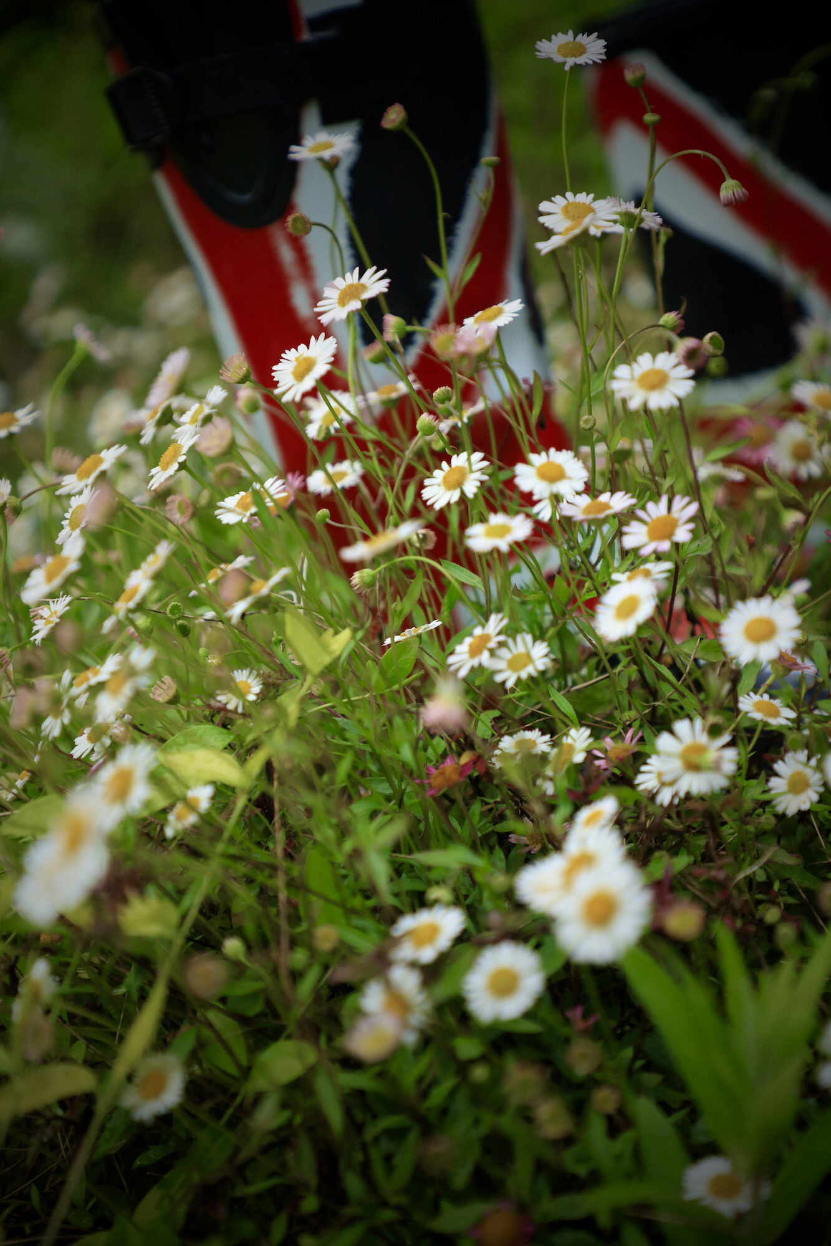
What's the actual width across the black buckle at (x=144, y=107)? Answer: About 0.028 m
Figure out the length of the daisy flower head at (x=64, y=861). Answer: About 0.025 m
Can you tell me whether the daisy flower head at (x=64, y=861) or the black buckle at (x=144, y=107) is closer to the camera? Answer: The daisy flower head
